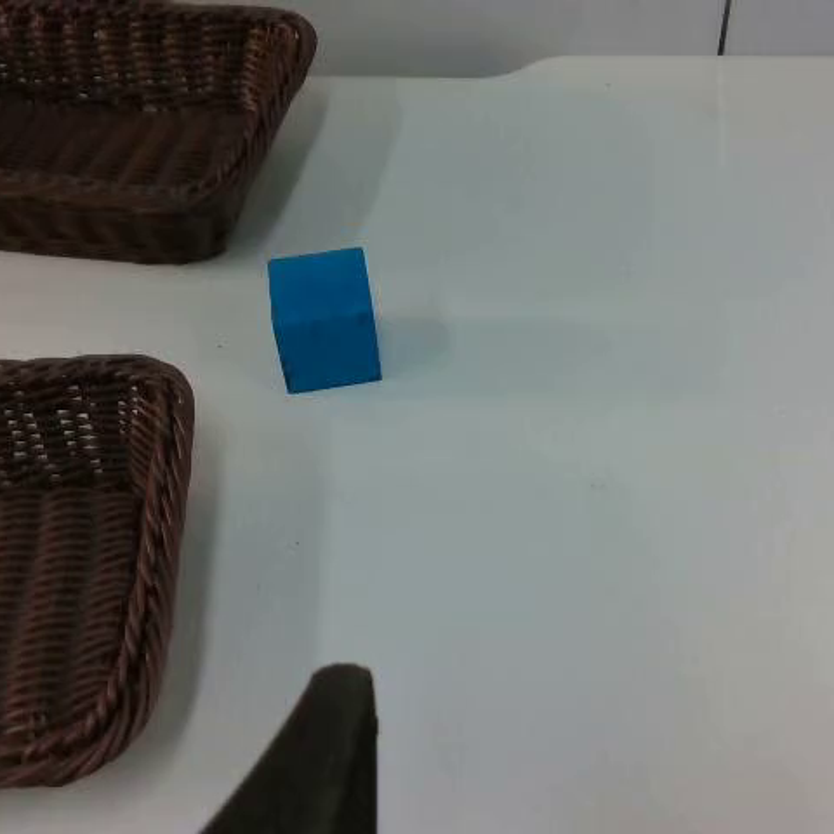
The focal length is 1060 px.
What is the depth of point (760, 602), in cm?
44.2
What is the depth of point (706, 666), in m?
0.424
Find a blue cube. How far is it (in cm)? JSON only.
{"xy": [327, 318], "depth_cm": 50.1}
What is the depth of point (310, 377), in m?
0.531
